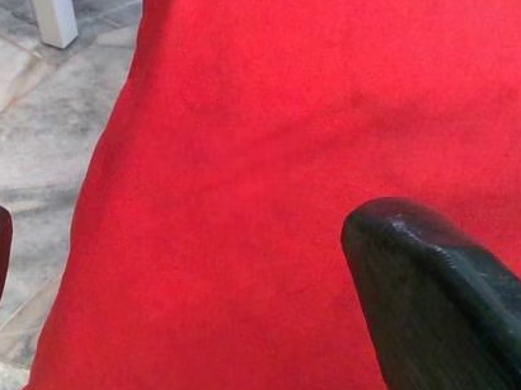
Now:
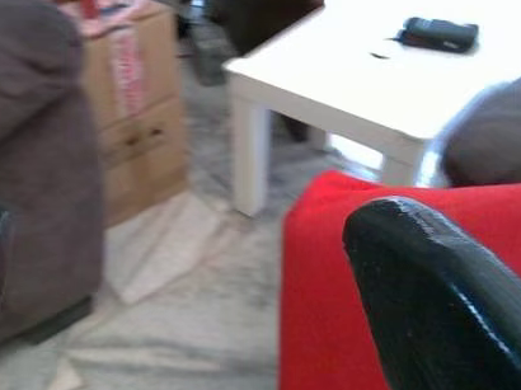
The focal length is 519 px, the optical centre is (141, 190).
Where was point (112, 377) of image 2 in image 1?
out of view
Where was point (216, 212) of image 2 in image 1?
[24, 51]
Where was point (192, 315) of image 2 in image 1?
[6, 158]
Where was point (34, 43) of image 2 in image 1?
out of view
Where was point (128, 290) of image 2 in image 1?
out of view
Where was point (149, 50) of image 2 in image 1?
out of view
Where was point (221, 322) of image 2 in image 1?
[40, 157]
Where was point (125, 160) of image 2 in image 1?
out of view
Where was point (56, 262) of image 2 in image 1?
out of view
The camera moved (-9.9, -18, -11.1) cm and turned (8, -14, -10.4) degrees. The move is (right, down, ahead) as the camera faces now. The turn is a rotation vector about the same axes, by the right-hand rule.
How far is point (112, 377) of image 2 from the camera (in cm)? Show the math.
Match in image 1: out of view, so can't triangulate
Depth by eye: about 86.7 cm
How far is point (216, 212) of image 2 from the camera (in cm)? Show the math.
Match in image 1: (24, 51)
Lens distortion: small
Corrected for the turn = (24, 51) rotated by (-8, 14, 10.4) degrees = (173, 122)
Shift in y = 122 - 212 = -90 px
Pixels from centre = 122 - 190 = -68 px
Depth = (focal length * move down - pixels from centre * move ahead) / shift = (519 * (-18) - (-68) * (-11.1)) / (-90) = (-9342 - 754.8) / (-90) = -10096.8 / (-90) = 112.2 cm
